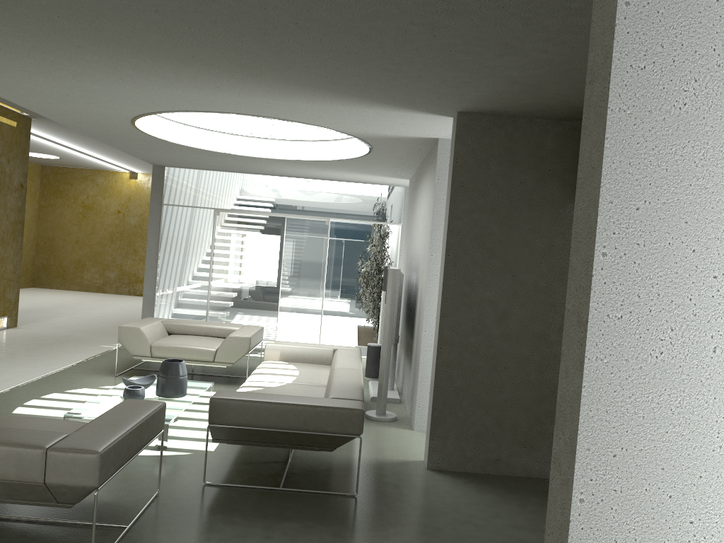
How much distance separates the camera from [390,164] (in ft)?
24.8

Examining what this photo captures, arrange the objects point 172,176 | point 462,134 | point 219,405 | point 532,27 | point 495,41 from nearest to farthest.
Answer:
1. point 532,27
2. point 495,41
3. point 219,405
4. point 462,134
5. point 172,176

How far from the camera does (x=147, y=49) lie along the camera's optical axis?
377 centimetres

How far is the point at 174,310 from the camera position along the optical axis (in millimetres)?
9715

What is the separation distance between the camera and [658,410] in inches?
69.8

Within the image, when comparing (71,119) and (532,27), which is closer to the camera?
(532,27)

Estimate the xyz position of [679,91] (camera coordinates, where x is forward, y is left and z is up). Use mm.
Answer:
(1750, -887, 502)

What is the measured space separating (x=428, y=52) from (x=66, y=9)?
1893 millimetres

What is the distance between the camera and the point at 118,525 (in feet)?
11.1

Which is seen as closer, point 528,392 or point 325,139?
point 528,392

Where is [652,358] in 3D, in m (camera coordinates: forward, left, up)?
(1.77, -0.82, -0.24)

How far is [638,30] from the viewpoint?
5.73 feet

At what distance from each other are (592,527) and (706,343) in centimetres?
61

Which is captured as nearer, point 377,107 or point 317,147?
point 377,107

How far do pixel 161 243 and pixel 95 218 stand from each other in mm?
8214

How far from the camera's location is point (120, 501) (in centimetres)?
371

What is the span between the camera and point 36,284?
16.8 metres

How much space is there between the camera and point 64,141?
39.8 feet

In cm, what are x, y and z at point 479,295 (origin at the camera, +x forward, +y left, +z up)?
(472, -89, -18)

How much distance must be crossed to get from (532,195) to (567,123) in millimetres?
597

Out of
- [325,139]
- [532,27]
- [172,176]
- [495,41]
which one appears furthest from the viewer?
[172,176]

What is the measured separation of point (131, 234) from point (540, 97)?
14.6m

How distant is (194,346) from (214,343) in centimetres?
30
